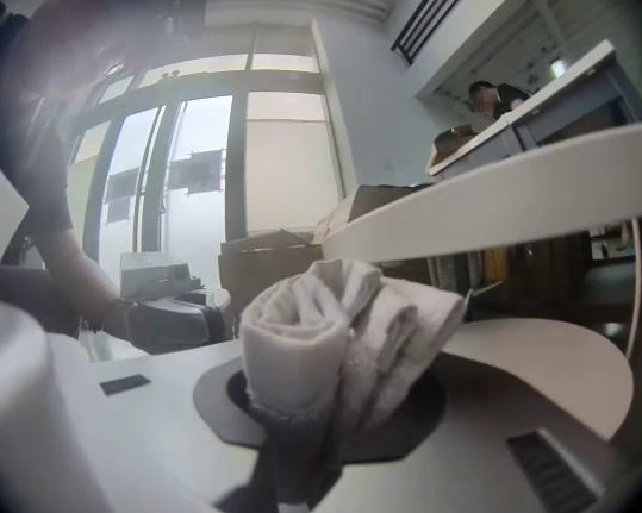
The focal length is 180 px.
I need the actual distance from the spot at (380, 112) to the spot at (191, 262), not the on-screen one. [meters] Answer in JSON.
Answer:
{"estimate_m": 2.35}
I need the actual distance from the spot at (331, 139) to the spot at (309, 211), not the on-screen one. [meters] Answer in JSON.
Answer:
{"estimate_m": 0.87}
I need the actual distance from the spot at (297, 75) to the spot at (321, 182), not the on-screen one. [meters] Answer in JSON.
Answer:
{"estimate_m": 1.64}
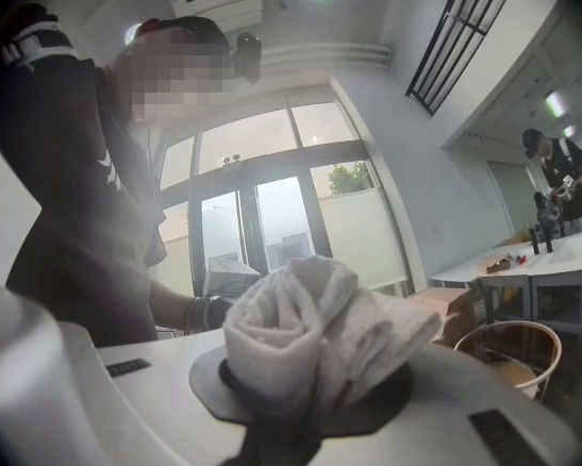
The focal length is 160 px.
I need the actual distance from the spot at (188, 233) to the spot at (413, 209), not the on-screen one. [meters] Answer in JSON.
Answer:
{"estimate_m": 2.92}
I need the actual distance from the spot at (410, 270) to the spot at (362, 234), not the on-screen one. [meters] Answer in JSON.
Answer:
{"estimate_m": 0.76}
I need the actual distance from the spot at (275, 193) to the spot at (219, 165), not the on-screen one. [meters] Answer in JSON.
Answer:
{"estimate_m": 1.04}
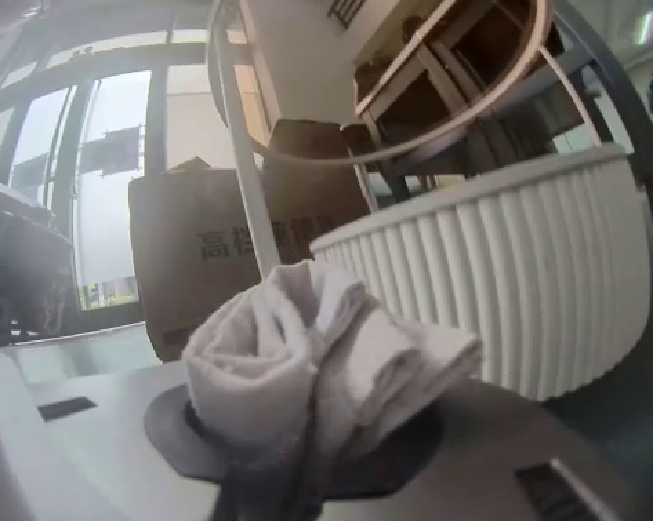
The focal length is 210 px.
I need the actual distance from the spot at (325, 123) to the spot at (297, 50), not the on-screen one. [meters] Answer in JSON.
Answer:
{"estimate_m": 1.93}
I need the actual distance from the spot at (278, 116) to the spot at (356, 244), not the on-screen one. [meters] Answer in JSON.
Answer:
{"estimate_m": 1.78}
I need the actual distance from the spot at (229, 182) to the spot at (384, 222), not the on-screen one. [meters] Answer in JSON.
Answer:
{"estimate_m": 0.50}
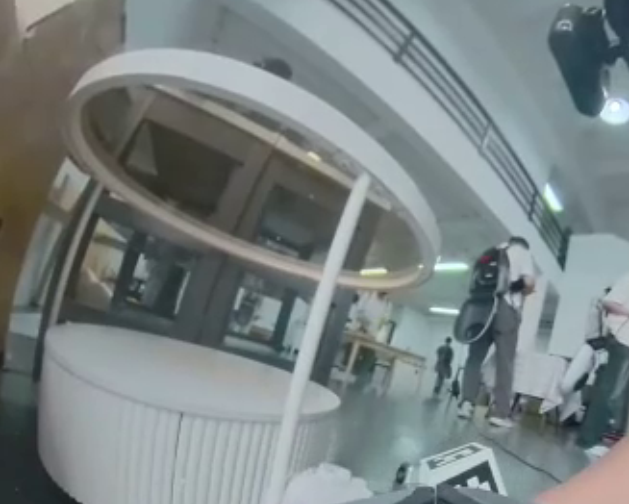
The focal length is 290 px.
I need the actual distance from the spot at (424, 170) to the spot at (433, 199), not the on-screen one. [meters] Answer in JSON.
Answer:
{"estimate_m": 0.60}
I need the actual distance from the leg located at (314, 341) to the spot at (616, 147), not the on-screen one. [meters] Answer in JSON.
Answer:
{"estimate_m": 6.37}
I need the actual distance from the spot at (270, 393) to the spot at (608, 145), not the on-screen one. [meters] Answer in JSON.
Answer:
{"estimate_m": 6.33}
